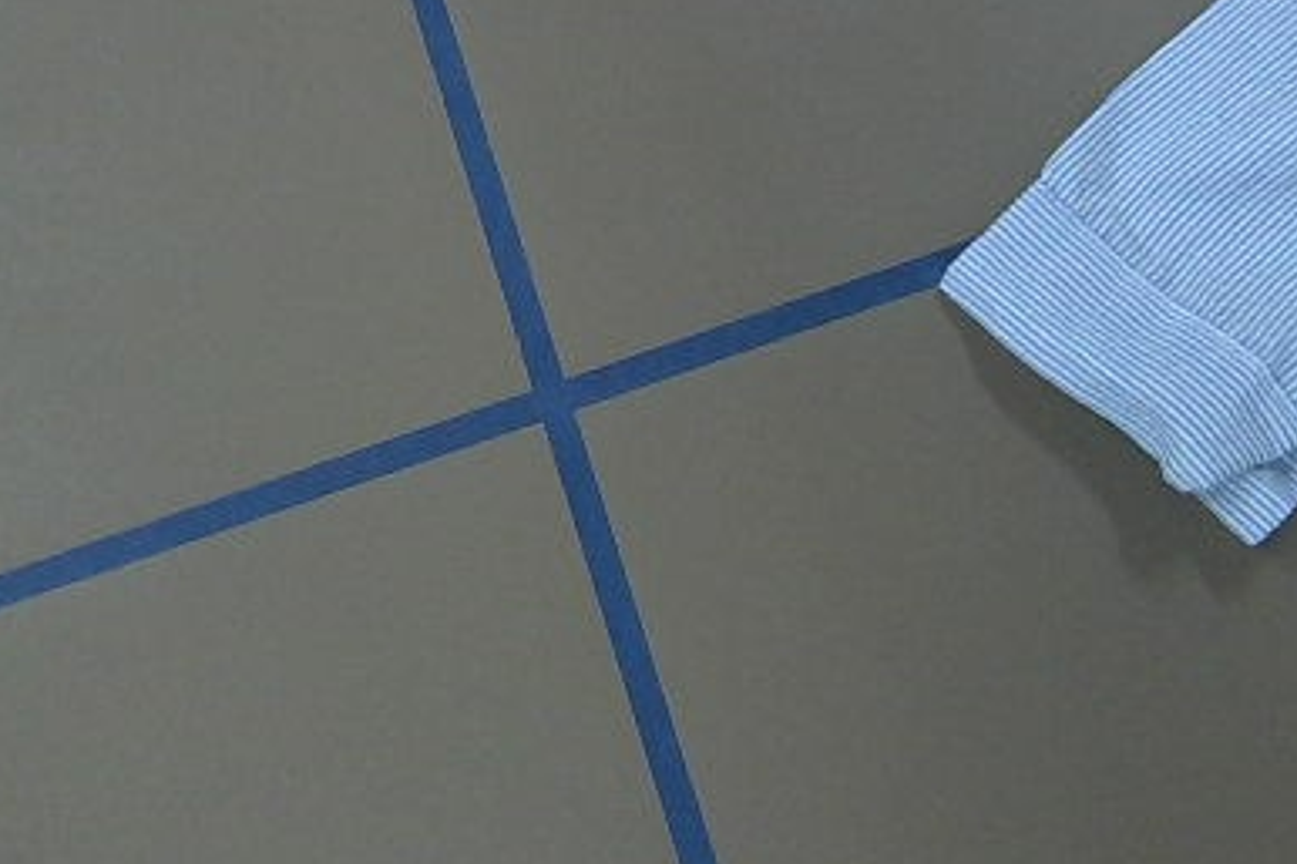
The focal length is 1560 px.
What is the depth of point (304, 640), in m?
0.46
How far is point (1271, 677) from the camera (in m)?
0.43
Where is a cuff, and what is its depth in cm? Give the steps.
Pixel: (1039, 280)
Endpoints: (1103, 413), (1189, 310)
Apparent size = √((1189 - 1103)² + (413 - 310)²) = 134 px
Actual size ≈ 3.9 cm
Distance = focal length · actual size / apparent size = 1560 · 3.9 / 134 = 45.4 cm
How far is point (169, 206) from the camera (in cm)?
48.9
